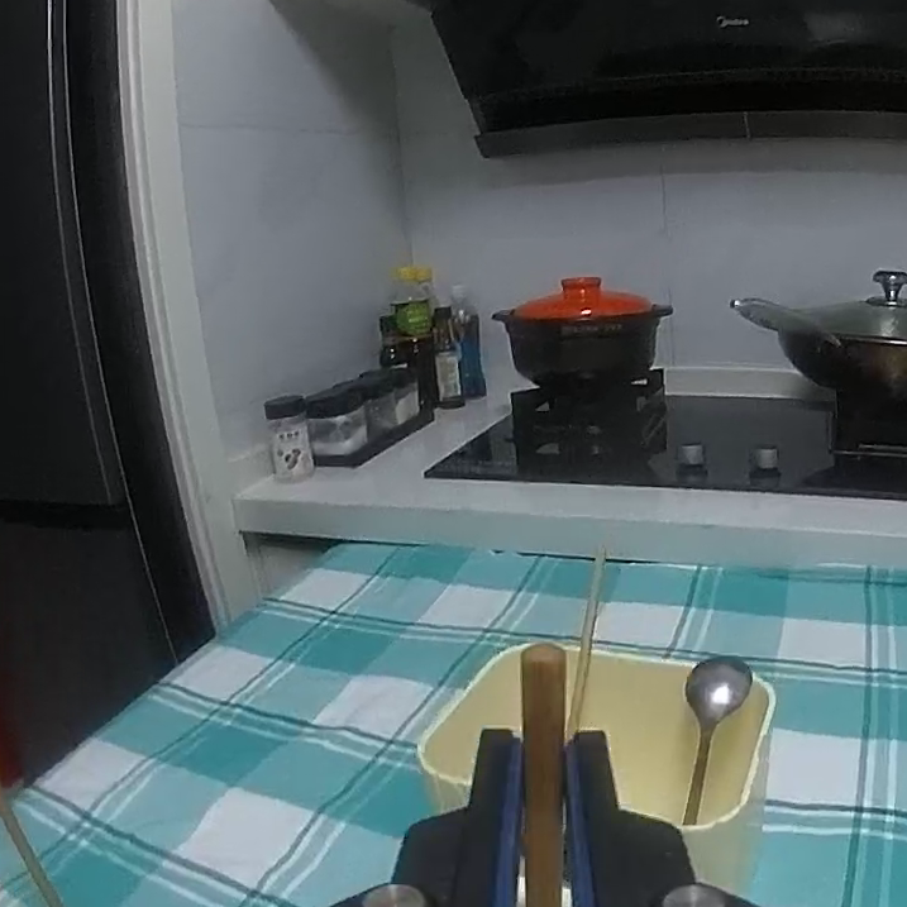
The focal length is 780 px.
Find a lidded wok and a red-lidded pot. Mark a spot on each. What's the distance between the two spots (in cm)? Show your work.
Lidded wok: at (891, 342), depth ≈ 78.3 cm
Red-lidded pot: at (581, 329), depth ≈ 97.4 cm
Offset across the image ≈ 34.1 cm
Depth offset = 97.4 - 78.3 = 19.1 cm
Total distance = sqrt(offset across the image^2 + depth offset^2) = sqrt(34.1^2 + 19.1^2) = 39.1 cm
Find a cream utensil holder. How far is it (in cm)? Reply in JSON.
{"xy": [726, 835], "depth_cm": 31.0}
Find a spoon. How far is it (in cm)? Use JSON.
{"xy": [716, 690], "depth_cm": 39.3}
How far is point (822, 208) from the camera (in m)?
1.098
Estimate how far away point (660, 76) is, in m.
0.974
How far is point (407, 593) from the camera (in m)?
0.797
